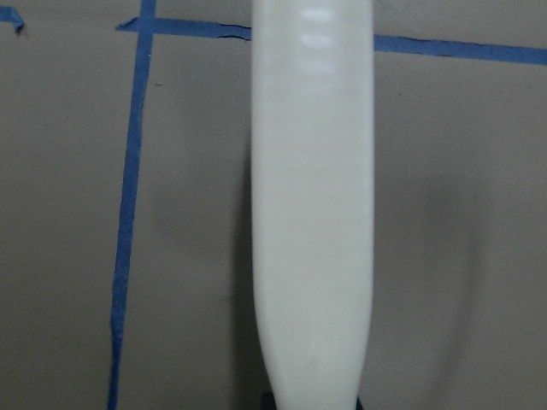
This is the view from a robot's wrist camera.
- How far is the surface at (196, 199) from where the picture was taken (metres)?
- ~0.257m
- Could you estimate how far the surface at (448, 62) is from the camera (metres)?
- ~0.250m
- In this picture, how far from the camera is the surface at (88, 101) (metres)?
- ~0.258m
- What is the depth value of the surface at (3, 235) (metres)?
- ~0.261m
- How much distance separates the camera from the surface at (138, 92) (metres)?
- ~0.257m
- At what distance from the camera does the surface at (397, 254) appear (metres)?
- ~0.253m
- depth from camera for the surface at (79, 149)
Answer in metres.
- ~0.259m
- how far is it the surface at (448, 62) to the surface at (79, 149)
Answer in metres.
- ~0.244m
